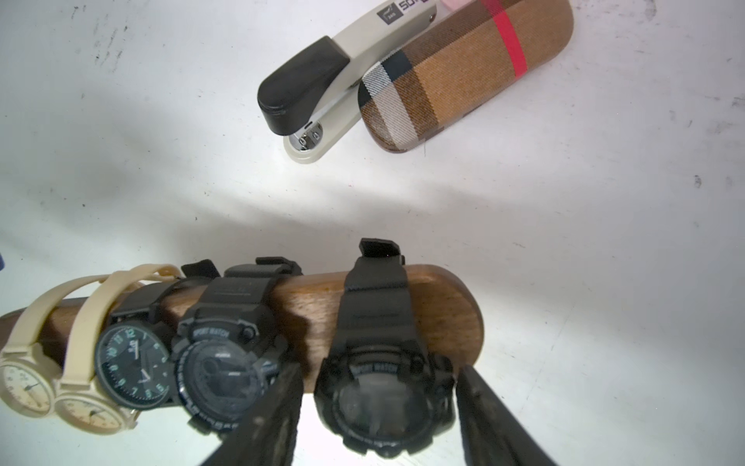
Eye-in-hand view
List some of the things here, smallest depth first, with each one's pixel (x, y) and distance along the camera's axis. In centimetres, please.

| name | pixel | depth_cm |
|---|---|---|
| black analog watch | [379, 387] | 8.7 |
| black analog watch | [229, 347] | 9.8 |
| black analog watch | [133, 365] | 11.0 |
| wooden watch stand | [449, 320] | 11.1 |
| beige wristwatch | [80, 400] | 11.4 |
| stapler | [310, 101] | 17.2 |
| brown plaid glasses case | [428, 85] | 17.8 |

